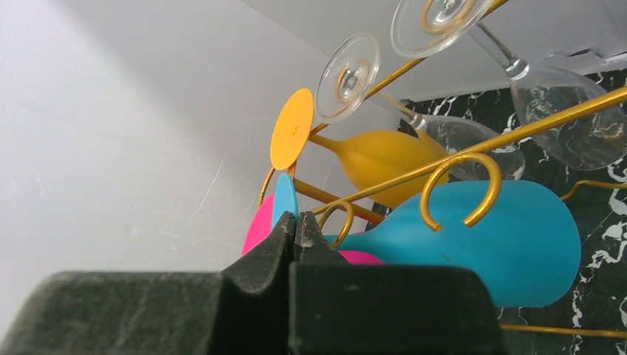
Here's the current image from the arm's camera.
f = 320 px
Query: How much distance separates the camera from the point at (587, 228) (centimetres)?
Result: About 35.9cm.
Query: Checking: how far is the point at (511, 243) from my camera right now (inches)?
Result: 5.2in, roughly.
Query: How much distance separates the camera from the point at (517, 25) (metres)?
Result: The point at (517, 25) sits about 0.401m away.
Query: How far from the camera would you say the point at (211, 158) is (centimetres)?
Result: About 54.7cm from the camera.
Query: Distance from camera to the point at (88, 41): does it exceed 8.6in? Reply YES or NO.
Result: YES
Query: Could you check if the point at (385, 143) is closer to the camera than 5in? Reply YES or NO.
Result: NO
